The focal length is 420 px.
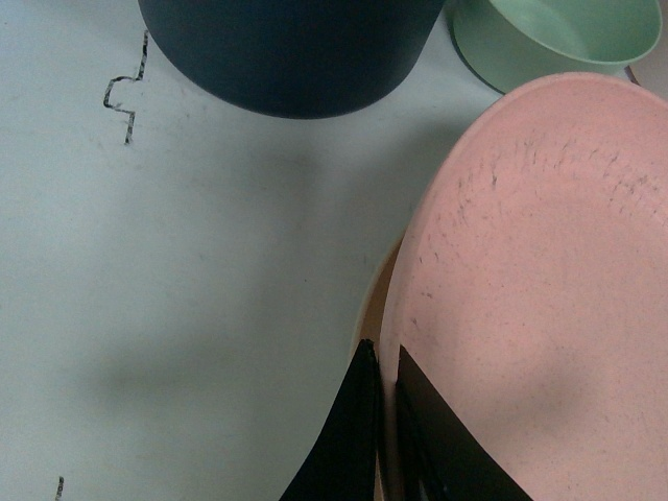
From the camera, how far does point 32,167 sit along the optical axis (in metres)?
0.179

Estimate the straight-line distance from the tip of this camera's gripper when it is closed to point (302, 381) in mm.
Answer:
75

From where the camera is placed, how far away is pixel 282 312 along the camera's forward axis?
17.7cm

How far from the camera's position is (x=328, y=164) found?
8.33 inches

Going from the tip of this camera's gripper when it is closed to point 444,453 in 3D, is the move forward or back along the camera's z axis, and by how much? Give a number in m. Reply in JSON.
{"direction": "back", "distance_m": 0.036}

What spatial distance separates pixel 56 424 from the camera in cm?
14.6

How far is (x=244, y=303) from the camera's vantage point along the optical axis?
0.175 m

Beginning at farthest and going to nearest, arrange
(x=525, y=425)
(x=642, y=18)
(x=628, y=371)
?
1. (x=642, y=18)
2. (x=628, y=371)
3. (x=525, y=425)

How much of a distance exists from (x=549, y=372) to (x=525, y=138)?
3.32 inches

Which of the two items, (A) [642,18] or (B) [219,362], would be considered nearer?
(B) [219,362]

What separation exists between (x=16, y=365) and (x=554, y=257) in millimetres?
205

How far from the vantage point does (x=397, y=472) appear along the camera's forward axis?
0.082m

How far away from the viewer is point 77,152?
186mm

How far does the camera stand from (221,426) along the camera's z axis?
0.512 ft

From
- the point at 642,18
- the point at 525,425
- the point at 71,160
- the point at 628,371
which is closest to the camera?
the point at 525,425

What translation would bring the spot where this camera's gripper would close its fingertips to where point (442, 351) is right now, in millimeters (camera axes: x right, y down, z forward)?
(25, 8, 28)

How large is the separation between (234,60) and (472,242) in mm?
128

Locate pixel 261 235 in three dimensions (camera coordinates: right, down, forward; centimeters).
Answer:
(-3.3, -1.0, 18.9)

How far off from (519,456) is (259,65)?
181 mm

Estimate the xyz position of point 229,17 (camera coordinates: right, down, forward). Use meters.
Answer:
(-0.040, -0.092, 0.159)

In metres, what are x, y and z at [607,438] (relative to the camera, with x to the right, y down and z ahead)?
(0.100, 0.067, 0.150)

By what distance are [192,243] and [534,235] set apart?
0.140 metres

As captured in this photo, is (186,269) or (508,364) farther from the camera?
(186,269)

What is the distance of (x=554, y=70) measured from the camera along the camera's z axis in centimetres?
22.4

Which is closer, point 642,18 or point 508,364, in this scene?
point 508,364

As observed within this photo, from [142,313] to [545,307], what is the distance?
15.4 cm

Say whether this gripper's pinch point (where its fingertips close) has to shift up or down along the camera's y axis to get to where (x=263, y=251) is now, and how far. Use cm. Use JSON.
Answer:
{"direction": "up", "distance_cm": 2.4}
